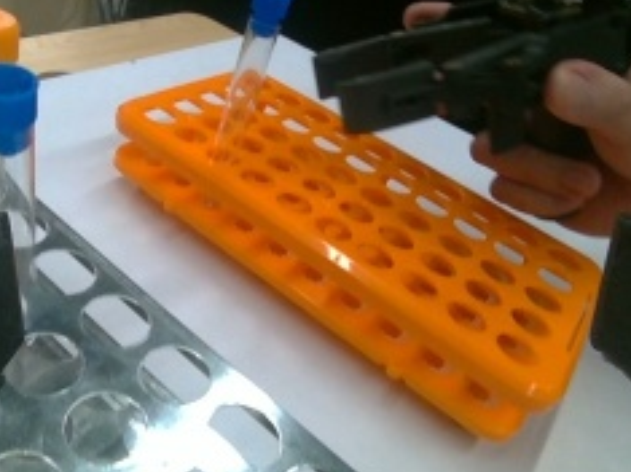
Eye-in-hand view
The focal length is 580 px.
Q1. What distance separates the spot at (355, 384) from the metal rack at (119, 435)?
A1. 5.9 inches

Q2. How far does the spot at (428, 323) sit from the spot at (240, 73)?
A2. 5.4 inches

Q3. please estimate depth for the metal rack at (119, 435)
A3. 5.1 inches

Q4. Determine whether the spot at (355, 384) is positioned at a distance of less than 19 inches from the camera.
A4. yes

